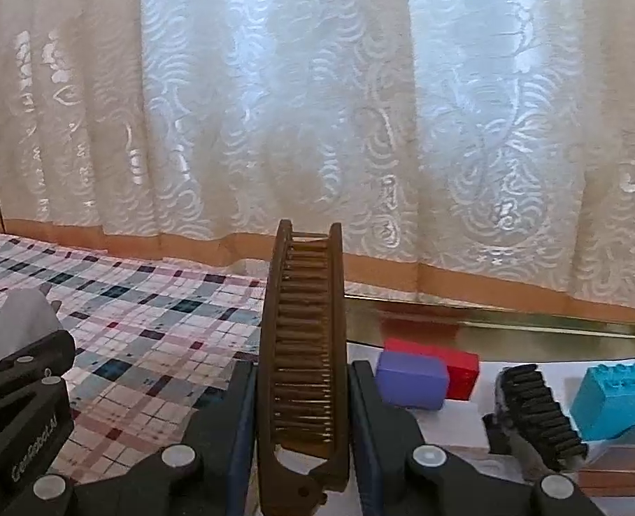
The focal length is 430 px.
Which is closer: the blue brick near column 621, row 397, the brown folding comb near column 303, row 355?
Closer: the brown folding comb
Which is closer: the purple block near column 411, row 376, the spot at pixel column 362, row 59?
Closer: the purple block near column 411, row 376
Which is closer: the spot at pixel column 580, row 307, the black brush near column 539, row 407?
Closer: the black brush near column 539, row 407
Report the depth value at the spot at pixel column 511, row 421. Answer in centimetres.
Estimated at 20.1cm.
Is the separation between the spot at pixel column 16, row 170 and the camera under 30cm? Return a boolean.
False
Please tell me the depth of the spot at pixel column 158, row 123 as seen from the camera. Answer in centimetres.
The depth is 39.1cm.
